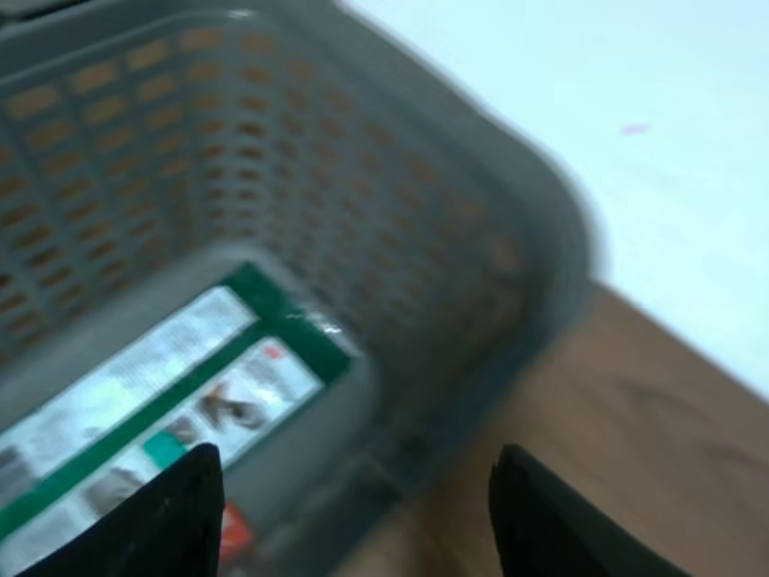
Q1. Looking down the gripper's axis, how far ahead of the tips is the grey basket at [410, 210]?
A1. That'd be 0.227 metres.

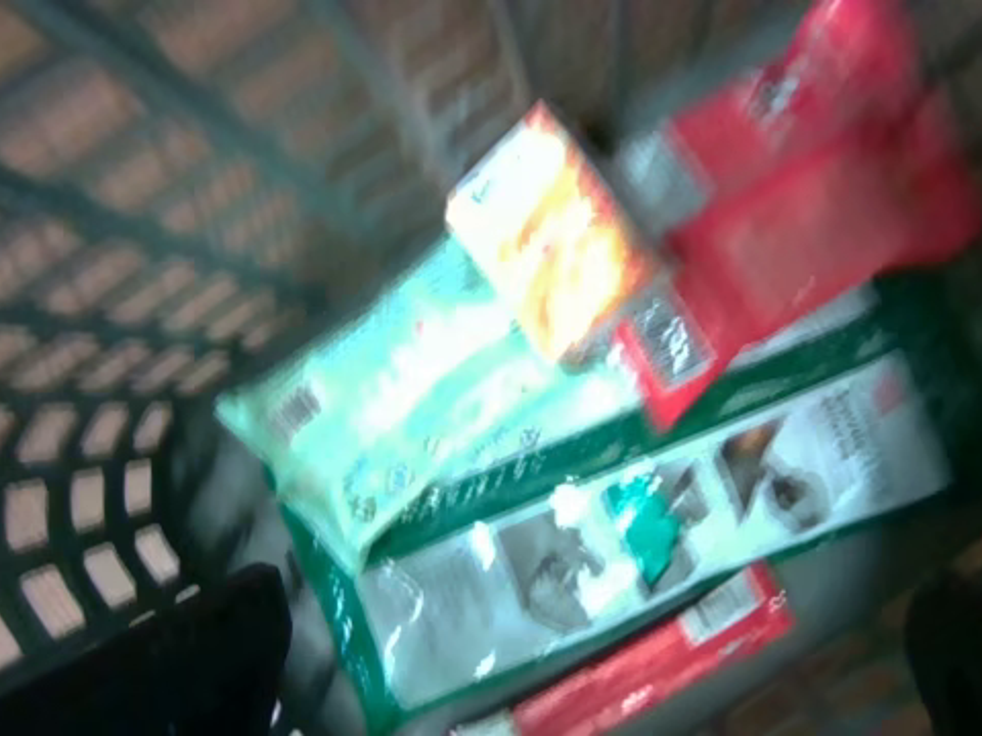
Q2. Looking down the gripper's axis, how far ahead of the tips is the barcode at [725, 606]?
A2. That'd be 0.135 metres.

